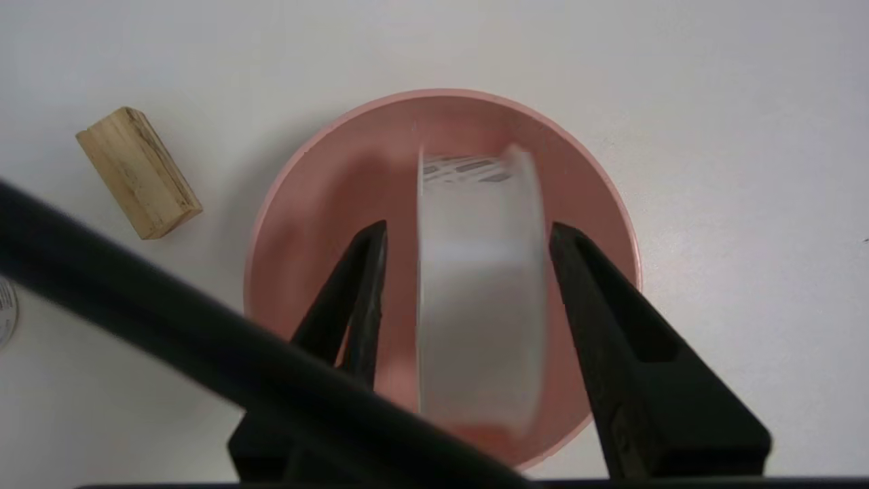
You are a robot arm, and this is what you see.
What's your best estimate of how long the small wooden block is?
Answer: About 6.4 centimeters
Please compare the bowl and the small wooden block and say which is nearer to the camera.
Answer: The bowl
